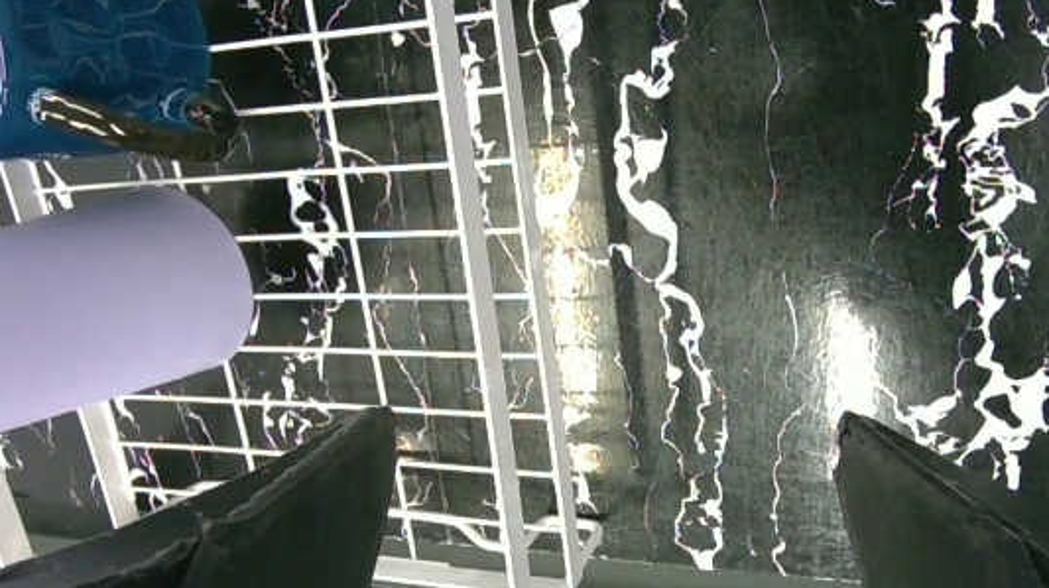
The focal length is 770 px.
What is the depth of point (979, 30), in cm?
27.9
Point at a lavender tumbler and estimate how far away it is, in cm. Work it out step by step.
Pixel: (121, 295)
Edge pixels: (75, 209), (127, 393)
Apparent size = √((127 − 75)² + (393 − 209)²) = 191 px
Real size ≈ 7.5 cm
Depth = focal length × real size / apparent size = 770 × 7.5 / 191 = 30.2 cm
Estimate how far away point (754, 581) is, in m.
0.38
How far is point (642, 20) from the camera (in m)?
0.31
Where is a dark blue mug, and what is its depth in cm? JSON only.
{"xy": [93, 28], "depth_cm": 27.0}
